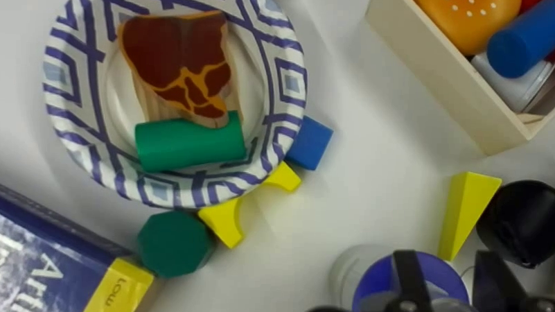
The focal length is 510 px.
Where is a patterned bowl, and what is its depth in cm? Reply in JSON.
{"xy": [94, 109], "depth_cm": 31.0}
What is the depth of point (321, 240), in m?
0.351
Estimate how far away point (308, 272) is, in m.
0.350
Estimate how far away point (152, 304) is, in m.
0.334
